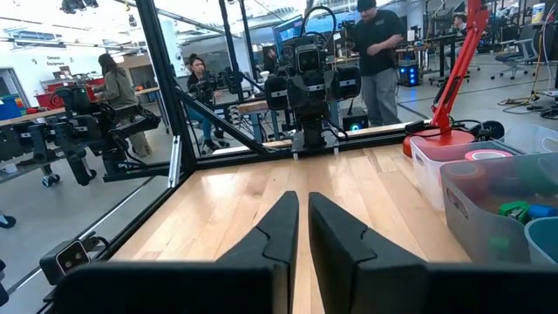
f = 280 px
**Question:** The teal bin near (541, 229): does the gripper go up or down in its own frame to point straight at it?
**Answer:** down

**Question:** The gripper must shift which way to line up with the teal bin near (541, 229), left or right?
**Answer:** right

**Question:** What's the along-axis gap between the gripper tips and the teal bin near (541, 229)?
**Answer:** 0.114 meters

